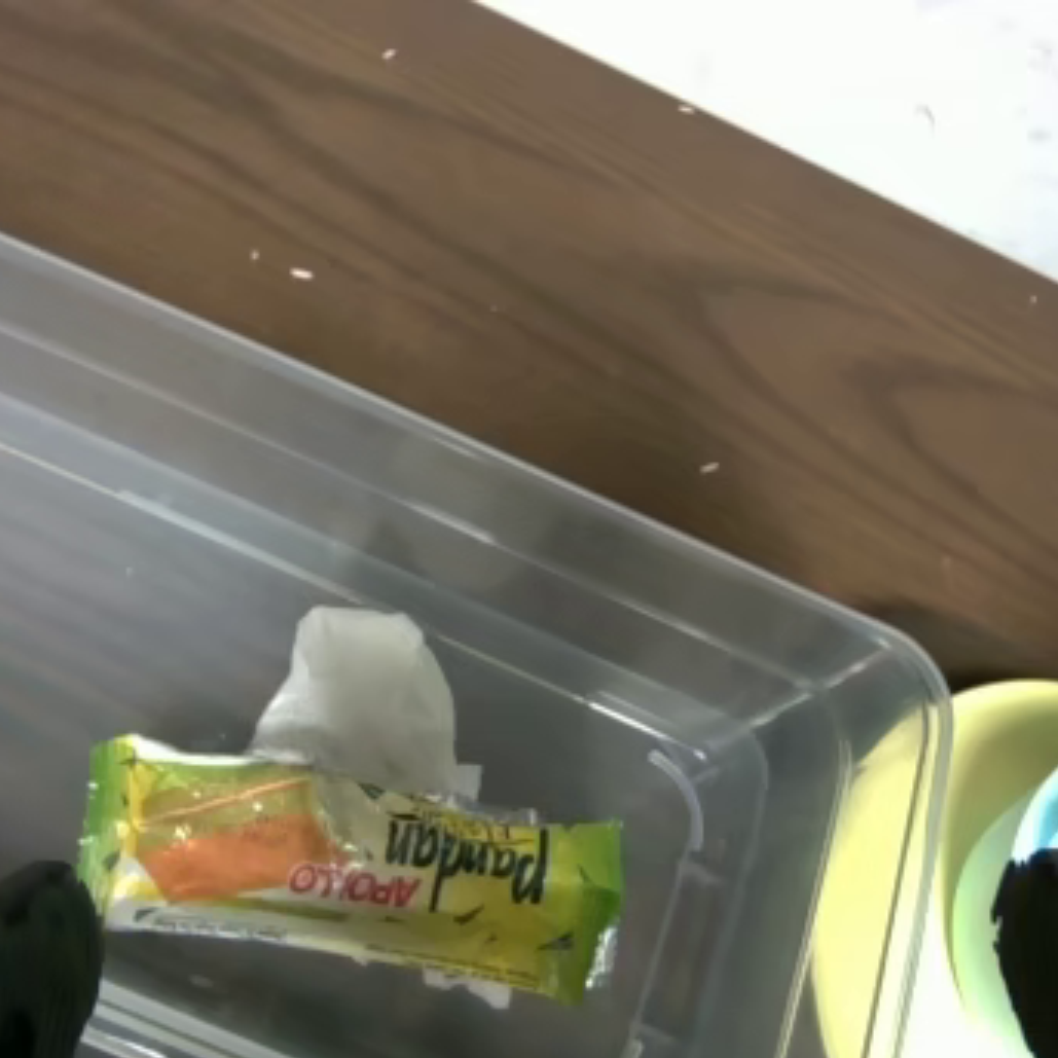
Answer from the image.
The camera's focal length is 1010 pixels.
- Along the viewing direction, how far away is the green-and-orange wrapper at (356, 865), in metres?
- It's 0.242 m away.
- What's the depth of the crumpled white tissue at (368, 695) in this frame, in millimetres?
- 267 mm.
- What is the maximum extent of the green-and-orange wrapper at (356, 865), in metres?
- I'd put the green-and-orange wrapper at (356, 865) at 0.131 m.
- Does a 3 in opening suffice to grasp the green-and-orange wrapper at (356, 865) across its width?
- yes
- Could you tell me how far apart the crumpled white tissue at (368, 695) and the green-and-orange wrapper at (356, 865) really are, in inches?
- Roughly 1.8 in in a straight line.
